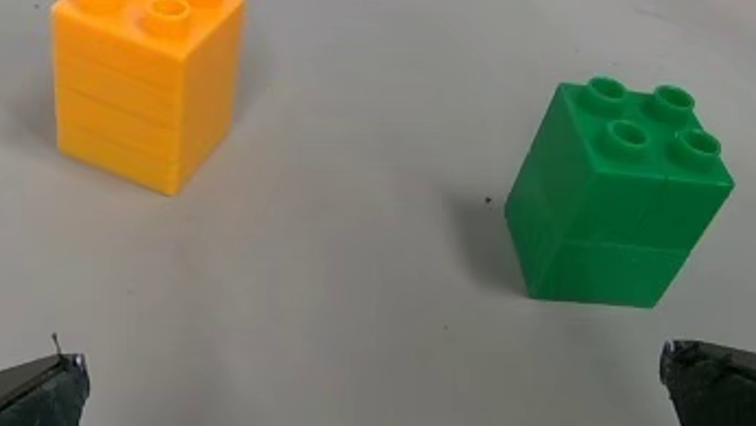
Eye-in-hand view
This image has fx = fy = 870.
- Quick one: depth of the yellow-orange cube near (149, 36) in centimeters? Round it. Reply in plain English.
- Estimated at 17 cm.
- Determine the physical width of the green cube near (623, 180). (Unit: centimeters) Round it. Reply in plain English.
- 4 cm
